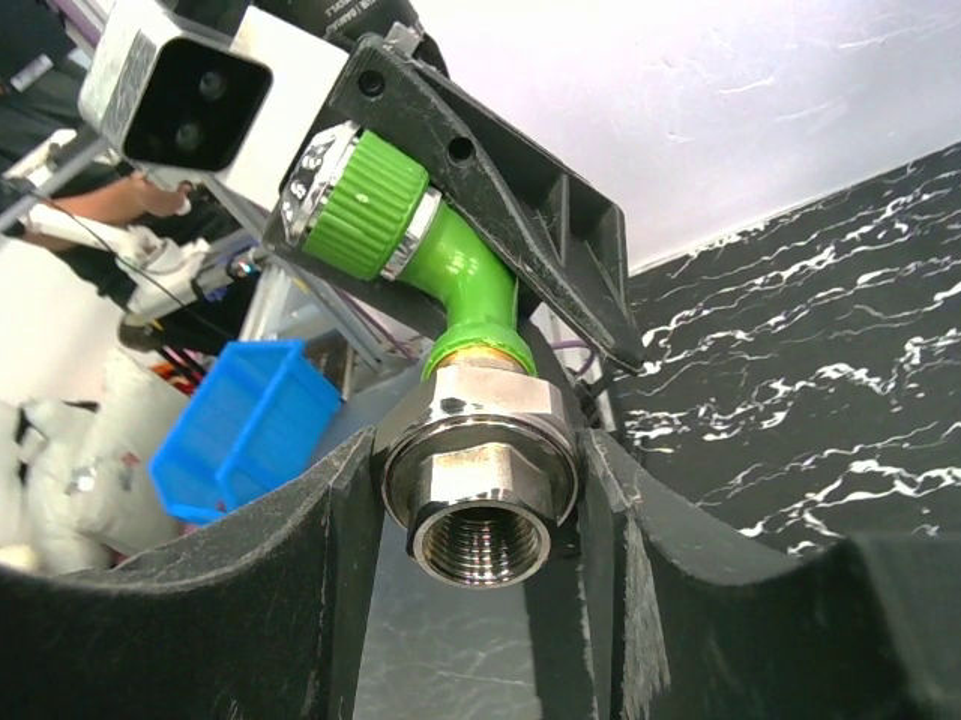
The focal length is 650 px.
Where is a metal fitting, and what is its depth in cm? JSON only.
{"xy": [473, 443], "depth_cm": 11.9}
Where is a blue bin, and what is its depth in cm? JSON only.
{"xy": [237, 446], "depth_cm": 76.3}
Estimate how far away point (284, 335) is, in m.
1.05
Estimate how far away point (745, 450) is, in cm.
59.6
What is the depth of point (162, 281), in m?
1.32
